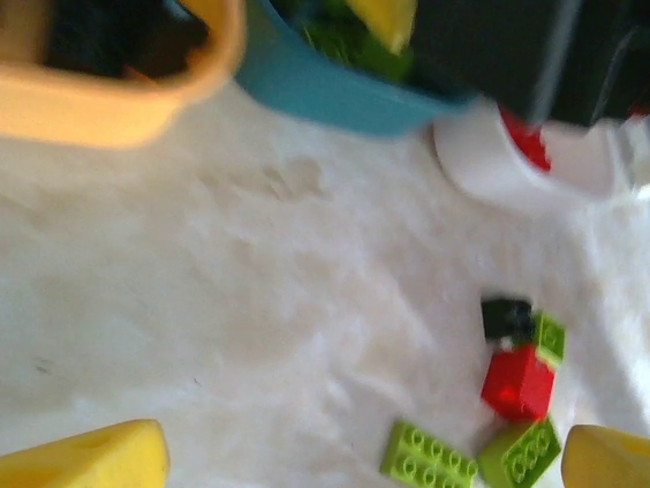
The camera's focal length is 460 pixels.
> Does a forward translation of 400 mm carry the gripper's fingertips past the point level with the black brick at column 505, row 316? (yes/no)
Yes.
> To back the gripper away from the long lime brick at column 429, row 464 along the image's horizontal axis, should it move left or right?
Left.
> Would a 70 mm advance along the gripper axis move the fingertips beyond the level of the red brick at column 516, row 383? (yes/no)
No.
